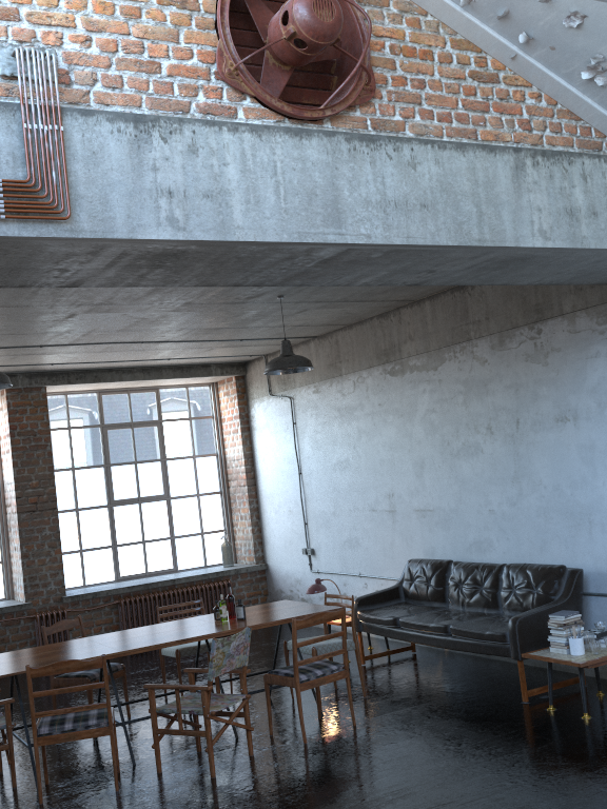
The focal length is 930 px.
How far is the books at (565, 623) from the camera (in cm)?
767.5
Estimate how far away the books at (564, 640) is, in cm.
767.3
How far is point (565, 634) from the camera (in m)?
7.665
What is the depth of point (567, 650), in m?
7.629
